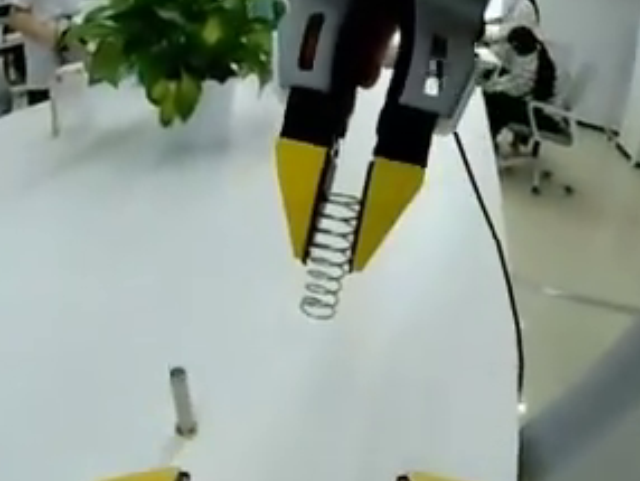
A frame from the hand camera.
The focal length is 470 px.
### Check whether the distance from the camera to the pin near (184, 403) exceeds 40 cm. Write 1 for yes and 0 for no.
0

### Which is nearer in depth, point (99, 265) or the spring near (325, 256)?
the spring near (325, 256)

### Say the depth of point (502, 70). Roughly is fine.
287 cm

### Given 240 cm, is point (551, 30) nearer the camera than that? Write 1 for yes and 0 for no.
0

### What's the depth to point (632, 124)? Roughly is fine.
393 cm

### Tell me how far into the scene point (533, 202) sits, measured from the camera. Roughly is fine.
275 cm

